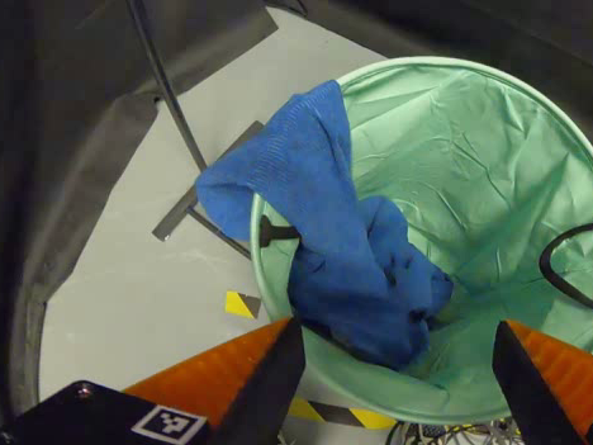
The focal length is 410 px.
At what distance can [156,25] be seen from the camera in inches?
25.34

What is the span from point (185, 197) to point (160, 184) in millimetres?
62

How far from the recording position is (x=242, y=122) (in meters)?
0.742

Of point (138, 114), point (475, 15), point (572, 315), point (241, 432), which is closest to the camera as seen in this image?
point (241, 432)

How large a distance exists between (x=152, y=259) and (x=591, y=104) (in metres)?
0.961

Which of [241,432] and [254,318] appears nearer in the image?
[241,432]

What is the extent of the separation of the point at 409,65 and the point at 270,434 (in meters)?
0.321

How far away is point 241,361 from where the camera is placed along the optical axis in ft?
0.423

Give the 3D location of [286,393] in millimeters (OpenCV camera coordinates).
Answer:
(-7, 71, 138)

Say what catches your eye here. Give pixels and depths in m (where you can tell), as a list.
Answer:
- blue knitted garment (340, 240)
- black cable (136, 10)
- round green laundry hamper (485, 164)
- pale grey floor (131, 303): 0.713 m

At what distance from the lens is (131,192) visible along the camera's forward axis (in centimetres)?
75.3

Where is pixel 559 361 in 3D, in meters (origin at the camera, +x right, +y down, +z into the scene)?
(0.080, 0.057, 0.106)

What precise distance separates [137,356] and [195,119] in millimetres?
520

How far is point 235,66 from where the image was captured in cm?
76.7

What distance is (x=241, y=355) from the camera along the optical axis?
13.3 centimetres

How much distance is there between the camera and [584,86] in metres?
0.627

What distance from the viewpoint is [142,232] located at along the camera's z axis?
0.739 meters

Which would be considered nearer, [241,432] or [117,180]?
[241,432]
